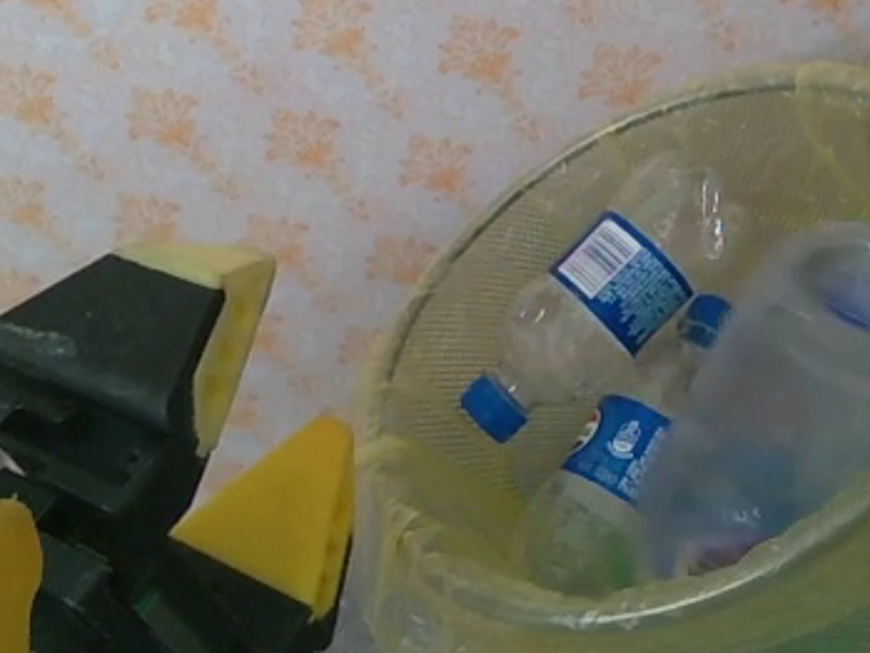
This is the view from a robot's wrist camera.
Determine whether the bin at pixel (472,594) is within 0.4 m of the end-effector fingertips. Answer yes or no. Yes.
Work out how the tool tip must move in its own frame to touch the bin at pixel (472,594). Left 0.019 m; down 0.186 m; forward 0.157 m.
